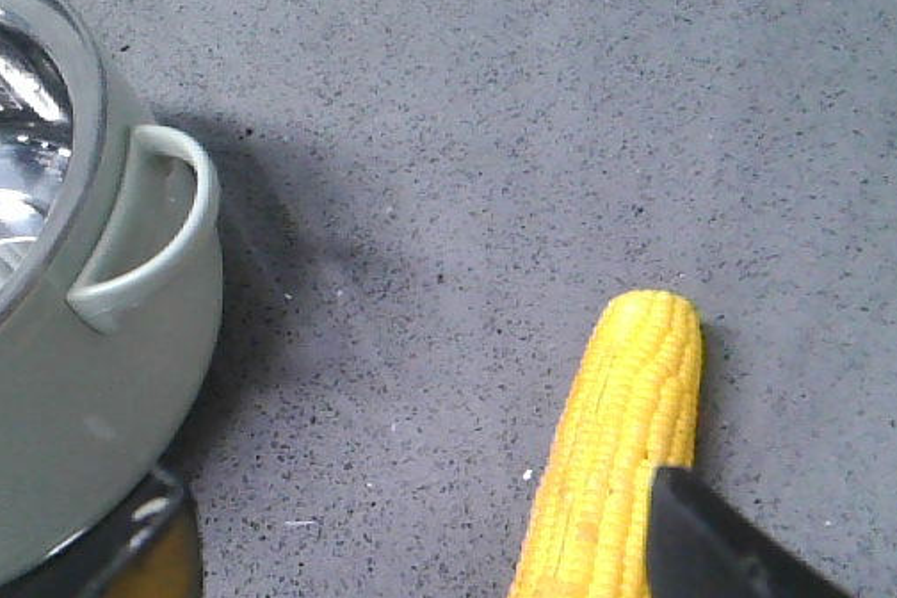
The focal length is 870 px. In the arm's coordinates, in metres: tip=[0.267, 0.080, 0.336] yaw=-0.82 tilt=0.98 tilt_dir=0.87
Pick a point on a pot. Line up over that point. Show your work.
Pot: at (40, 403)
Where the gripper would land: below the image
Offset right in the image ≈ -0.144 m
Offset up in the image ≈ 0.096 m
Image right, in the arm's axes = (cos(yaw), sin(yaw)) = (cos(-0.82), sin(-0.82)) = (0.682, -0.731)
Image up, in the arm's axes = (-sin(yaw), cos(yaw)) = (0.731, 0.682)
Move = offset right × image right + offset up × image up = -0.144 × (0.682, -0.731) + 0.096 × (0.731, 0.682) = (-0.028, 0.171) m
Target = tip + move = (0.267, 0.080) + (-0.028, 0.171) = (0.239, 0.251) m
Length of the move = √((-0.028)² + 0.171²) = 0.173 m
Lined up to begin with (within 0.02 m)? 0.173 ≥ 0.02, so no
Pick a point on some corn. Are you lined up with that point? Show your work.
Corn: at (607, 509)
Where the gripper would land: below the image
Offset right in the image ≈ 0.032 m
Offset up in the image ≈ 0.065 m
Image right, in the arm's axes = (cos(yaw), sin(yaw)) = (cos(-0.82), sin(-0.82)) = (0.682, -0.731)
Image up, in the arm's axes = (-sin(yaw), cos(yaw)) = (0.731, 0.682)
Move = offset right × image right + offset up × image up = 0.032 × (0.682, -0.731) + 0.065 × (0.731, 0.682) = (0.069, 0.021) m
Target = tip + move = (0.267, 0.080) + (0.069, 0.021) = (0.336, 0.101) m
Length of the move = √(0.069² + 0.021²) = 0.072 m
Lined up (within 0.02 m)? 0.072 ≥ 0.02, so no
